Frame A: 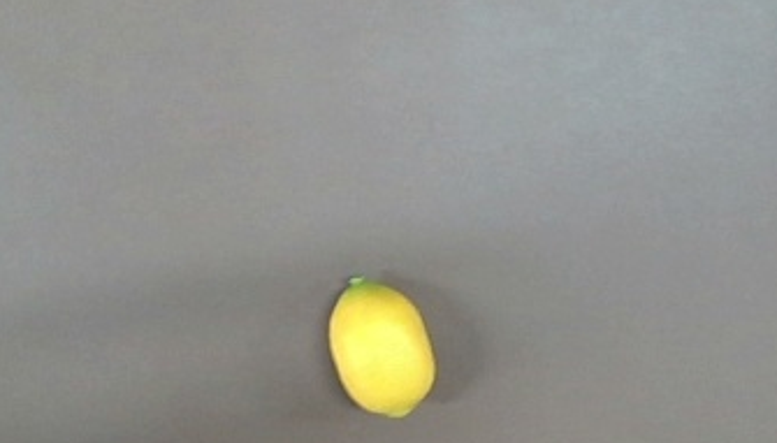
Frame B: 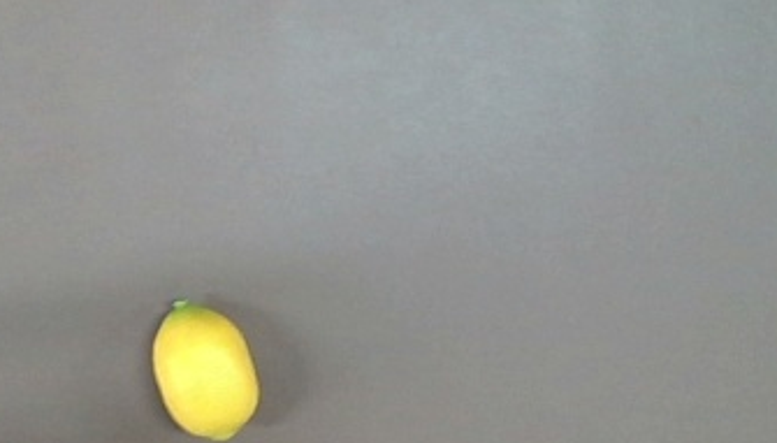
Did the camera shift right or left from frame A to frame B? Right
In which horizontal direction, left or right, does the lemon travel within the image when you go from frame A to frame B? Left
